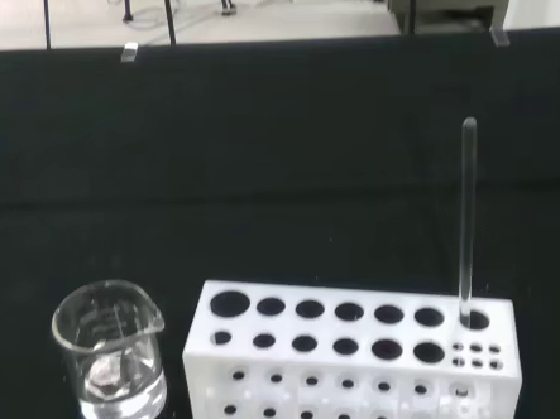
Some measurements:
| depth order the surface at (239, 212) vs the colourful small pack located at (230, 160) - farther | Not in this picture |
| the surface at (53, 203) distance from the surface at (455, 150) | 432mm |
